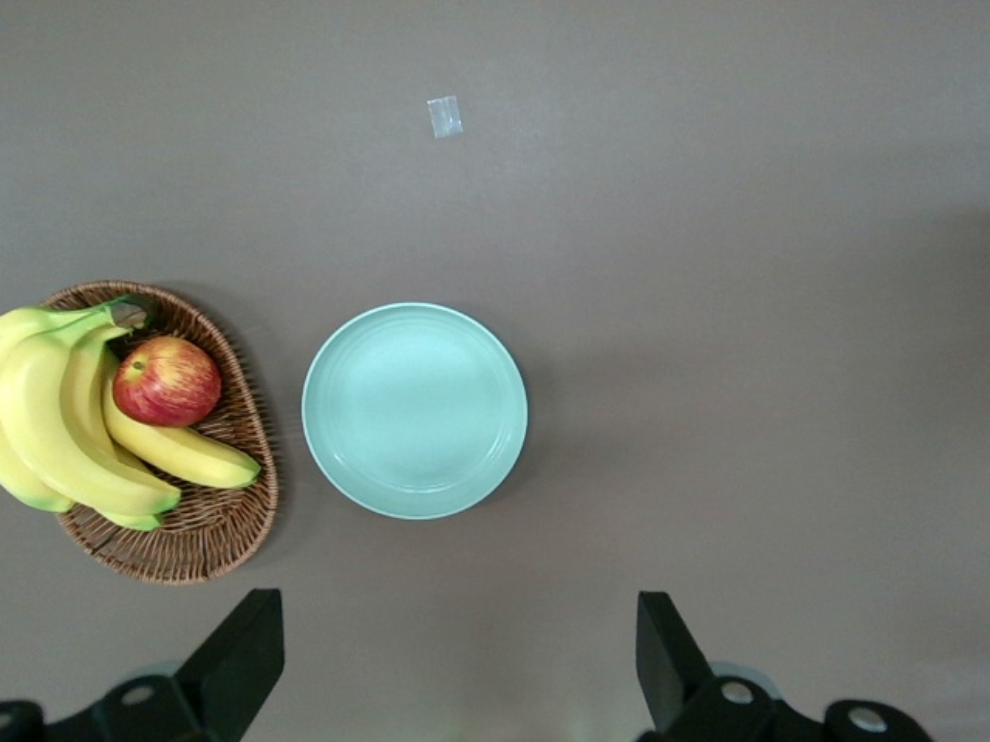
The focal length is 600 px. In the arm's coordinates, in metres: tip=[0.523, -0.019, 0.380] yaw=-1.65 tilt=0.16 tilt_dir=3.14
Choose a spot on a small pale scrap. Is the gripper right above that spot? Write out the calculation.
Small pale scrap: at (444, 115)
Spot straight below the gripper: (482, 344)
Offset right in the image ≈ -0.026 m
Offset up in the image ≈ 0.192 m
Image right, in the arm's axes = (cos(yaw), sin(yaw)) = (cos(-1.65), sin(-1.65)) = (-0.079, -0.997)
Image up, in the arm's axes = (-sin(yaw), cos(yaw)) = (0.997, -0.079)
Move = offset right · image right + offset up · image up = -0.026 · (-0.079, -0.997) + 0.192 · (0.997, -0.079) = (0.193, 0.011) m
New position = tip + move = (0.523, -0.019) + (0.193, 0.011) = (0.716, -0.008) m
Length of the move = √(0.193² + 0.011²) = 0.193 m
Lined up (within 0.02 m)? 0.193 ≥ 0.02, so no
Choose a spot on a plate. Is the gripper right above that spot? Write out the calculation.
Plate: at (413, 394)
Spot straight below the gripper: (482, 344)
Offset right in the image ≈ -0.063 m
Offset up in the image ≈ -0.047 m
Image right, in the arm's axes = (cos(yaw), sin(yaw)) = (cos(-1.65), sin(-1.65)) = (-0.079, -0.997)
Image up, in the arm's axes = (-sin(yaw), cos(yaw)) = (0.997, -0.079)
Move = offset right · image right + offset up · image up = -0.063 · (-0.079, -0.997) + (-0.047) · (0.997, -0.079) = (-0.042, 0.067) m
New position = tip + move = (0.523, -0.019) + (-0.042, 0.067) = (0.481, 0.048) m
Length of the move = √((-0.042)² + 0.067²) = 0.079 m
Lined up (within 0.02 m)? 0.079 ≥ 0.02, so no
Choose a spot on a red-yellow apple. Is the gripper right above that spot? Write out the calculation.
Red-yellow apple: at (166, 385)
Spot straight below the gripper: (482, 344)
Offset right in the image ≈ -0.246 m
Offset up in the image ≈ -0.013 m
Image right, in the arm's axes = (cos(yaw), sin(yaw)) = (cos(-1.65), sin(-1.65)) = (-0.079, -0.997)
Image up, in the arm's axes = (-sin(yaw), cos(yaw)) = (0.997, -0.079)
Move = offset right · image right + offset up · image up = -0.246 · (-0.079, -0.997) + (-0.013) · (0.997, -0.079) = (0.006, 0.246) m
New position = tip + move = (0.523, -0.019) + (0.006, 0.246) = (0.529, 0.227) m
Length of the move = √(0.006² + 0.246²) = 0.246 m
Lined up (within 0.02 m)? 0.246 ≥ 0.02, so no
